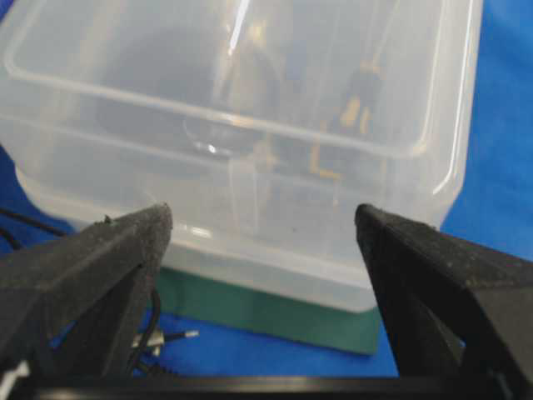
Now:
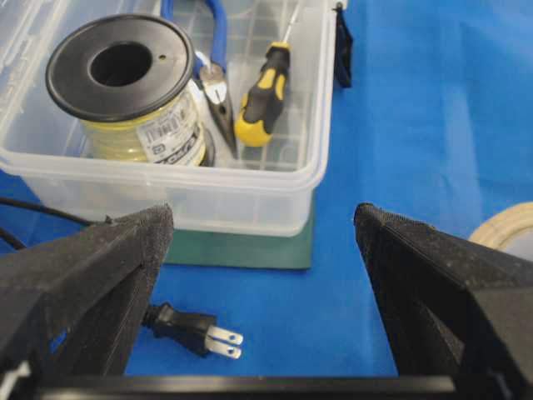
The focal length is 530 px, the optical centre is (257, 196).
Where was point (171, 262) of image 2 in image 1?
[217, 322]
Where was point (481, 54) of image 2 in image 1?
out of view
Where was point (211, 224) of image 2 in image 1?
[268, 287]
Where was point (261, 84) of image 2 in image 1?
[344, 117]
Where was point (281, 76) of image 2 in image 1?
[366, 110]
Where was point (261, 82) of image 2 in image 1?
[344, 115]
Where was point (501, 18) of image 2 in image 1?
out of view
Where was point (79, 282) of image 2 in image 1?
on the gripper
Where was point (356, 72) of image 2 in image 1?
hidden
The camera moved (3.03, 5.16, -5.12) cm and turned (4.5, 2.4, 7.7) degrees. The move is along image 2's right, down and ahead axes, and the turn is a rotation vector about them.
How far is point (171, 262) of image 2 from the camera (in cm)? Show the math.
In image 1: (217, 322)
Lens distortion: small
Without the rotation = (217, 322) rotated by (-4.5, -2.4, -7.7) degrees = (214, 373)
Parallax in y = 373 − 262 = 111 px
Pixels from centre = 373 − 196 = 177 px
Depth = (focal length × move down − pixels from centre × move ahead) ÷ parallax = (530 × 5.16 − 177 × (-5.12)) ÷ 111 = (2734.8 − (-906.24)) ÷ 111 = 3641.04 ÷ 111 = 32.8 cm
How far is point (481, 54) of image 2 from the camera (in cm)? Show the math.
In image 1: out of view, so can't triangulate
Depth ≈ 42.3 cm
